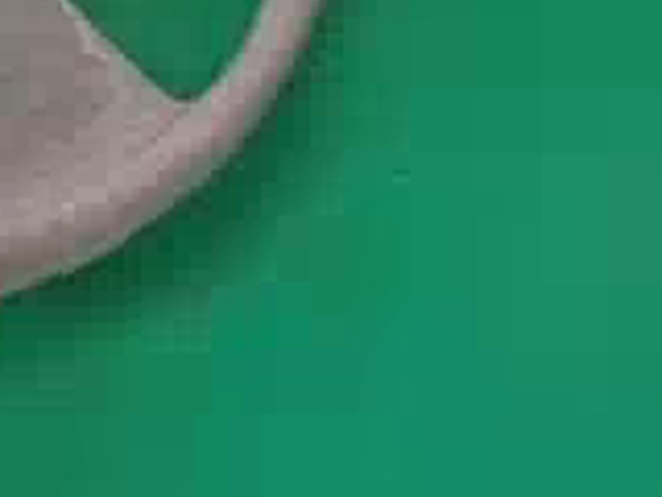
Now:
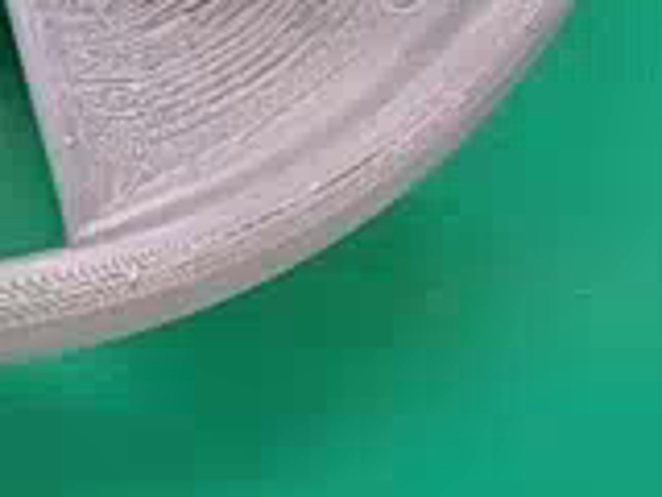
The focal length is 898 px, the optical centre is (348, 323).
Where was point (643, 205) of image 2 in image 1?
[618, 105]
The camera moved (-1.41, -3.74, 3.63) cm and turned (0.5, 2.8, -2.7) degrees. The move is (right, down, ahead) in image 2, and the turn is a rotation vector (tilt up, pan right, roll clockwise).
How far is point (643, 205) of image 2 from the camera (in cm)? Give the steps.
Same point in image 1: (618, 105)
Lens distortion: small
With the camera's turn undone = (618, 105) rotated by (-0.5, -2.8, 2.7) degrees = (580, 128)
Shift in y = 128 - 205 = -77 px
Pixels from centre = 128 - 323 = -195 px
Depth = (focal length * move down - pixels from centre * move ahead) / shift = (898 * (-3.74) - (-195) * 3.63) / (-77) = (-3358.52 - (-707.85)) / (-77) = -2650.67 / (-77) = 34.4 cm
